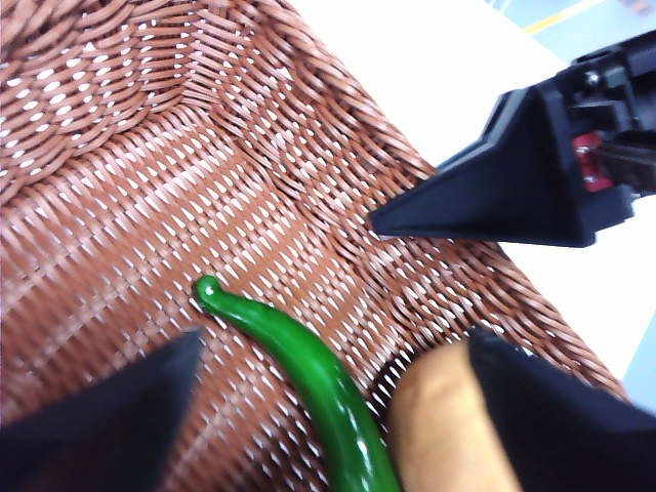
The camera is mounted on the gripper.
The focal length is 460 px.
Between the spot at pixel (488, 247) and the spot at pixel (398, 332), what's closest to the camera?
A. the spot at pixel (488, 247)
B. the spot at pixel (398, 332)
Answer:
A. the spot at pixel (488, 247)
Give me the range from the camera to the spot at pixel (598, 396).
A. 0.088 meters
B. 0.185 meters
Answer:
A. 0.088 meters
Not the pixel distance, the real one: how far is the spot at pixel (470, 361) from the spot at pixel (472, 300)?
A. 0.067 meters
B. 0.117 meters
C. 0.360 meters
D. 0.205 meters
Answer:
B. 0.117 meters
